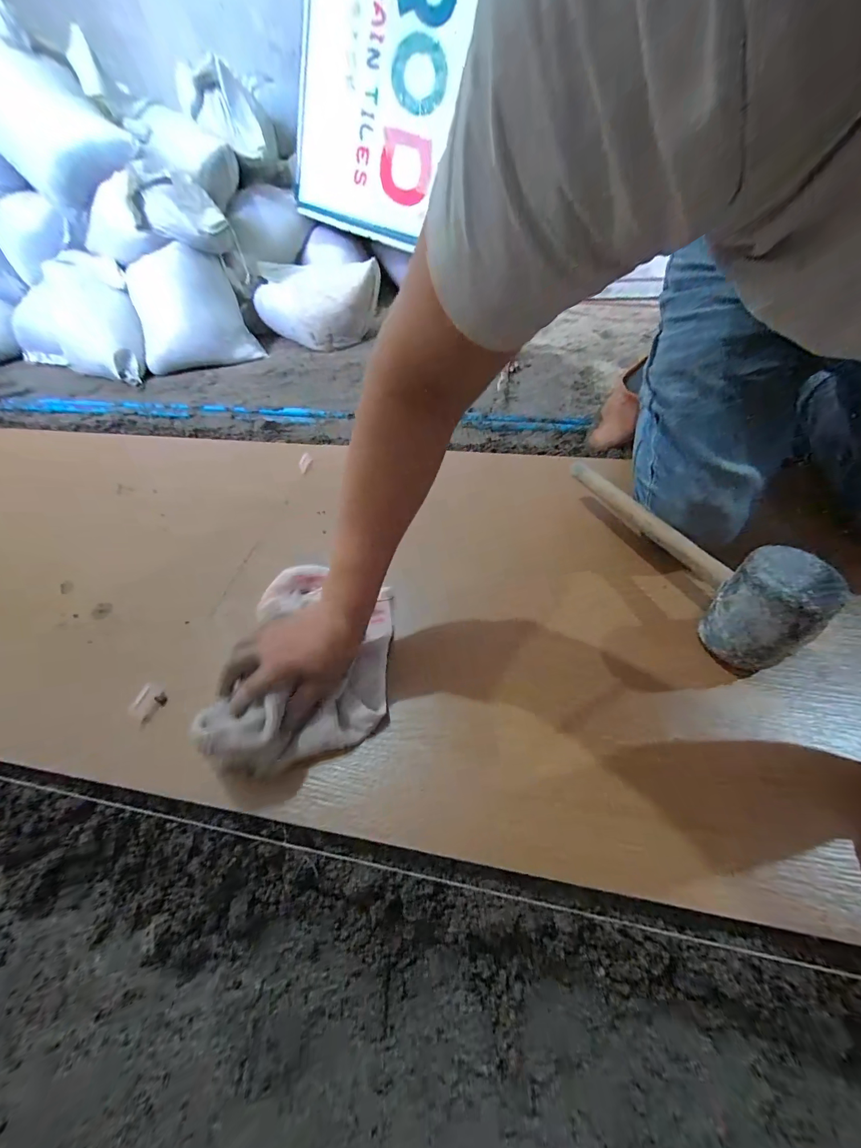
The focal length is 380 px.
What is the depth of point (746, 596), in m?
0.417
